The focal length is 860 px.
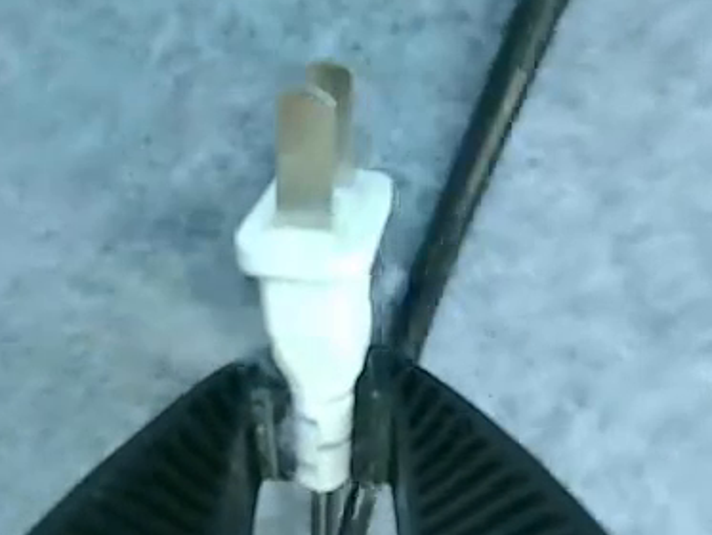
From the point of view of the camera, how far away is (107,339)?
134 mm

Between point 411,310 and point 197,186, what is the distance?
0.037 metres

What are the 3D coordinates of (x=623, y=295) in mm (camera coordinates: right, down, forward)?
(40, 4, 129)

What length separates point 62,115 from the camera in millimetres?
117

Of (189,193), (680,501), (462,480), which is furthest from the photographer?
(680,501)

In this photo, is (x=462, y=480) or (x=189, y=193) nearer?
(x=462, y=480)

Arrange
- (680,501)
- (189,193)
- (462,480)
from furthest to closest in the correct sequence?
1. (680,501)
2. (189,193)
3. (462,480)

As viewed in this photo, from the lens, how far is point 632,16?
11.0 cm

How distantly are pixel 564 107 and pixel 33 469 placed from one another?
0.337 ft

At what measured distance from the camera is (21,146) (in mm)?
120

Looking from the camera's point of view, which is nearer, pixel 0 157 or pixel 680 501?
pixel 0 157

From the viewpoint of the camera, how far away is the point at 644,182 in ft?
0.396

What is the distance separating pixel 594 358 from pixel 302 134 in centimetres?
6.5

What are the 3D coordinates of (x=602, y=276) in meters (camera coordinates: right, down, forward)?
(0.037, 0.001, 0.128)

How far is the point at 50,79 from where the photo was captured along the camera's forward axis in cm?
11.5

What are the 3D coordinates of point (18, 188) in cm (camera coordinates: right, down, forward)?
(-4.7, -1.1, 12.3)

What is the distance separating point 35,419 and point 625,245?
0.096 m

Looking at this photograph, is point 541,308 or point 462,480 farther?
point 541,308

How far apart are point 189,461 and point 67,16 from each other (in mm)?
58

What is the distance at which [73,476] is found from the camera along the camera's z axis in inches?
5.77

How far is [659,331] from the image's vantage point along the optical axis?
13.1 cm

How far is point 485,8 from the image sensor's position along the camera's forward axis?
0.357 ft

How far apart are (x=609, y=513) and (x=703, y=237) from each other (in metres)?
0.053
